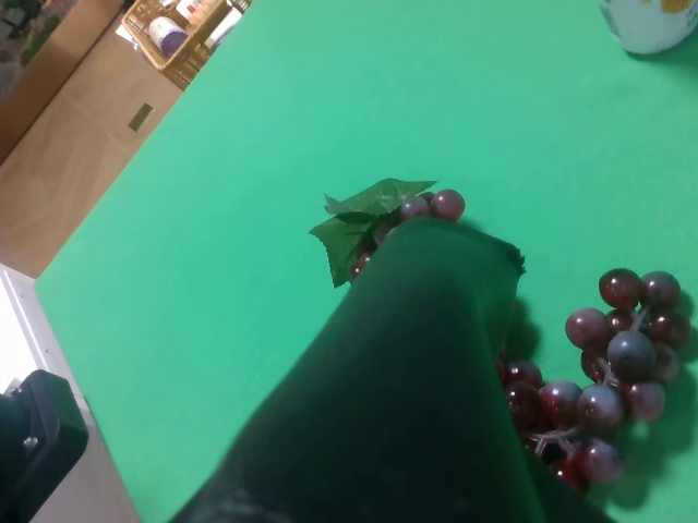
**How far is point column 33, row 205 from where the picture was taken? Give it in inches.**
Roughly 96 inches

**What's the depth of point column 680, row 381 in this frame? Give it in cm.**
Roughly 29 centimetres

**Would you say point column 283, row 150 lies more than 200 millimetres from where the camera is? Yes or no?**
Yes

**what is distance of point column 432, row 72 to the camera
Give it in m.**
Roughly 0.50 metres

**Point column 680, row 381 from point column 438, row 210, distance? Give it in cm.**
Roughly 14 centimetres

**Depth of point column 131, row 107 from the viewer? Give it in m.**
Roughly 2.36 metres

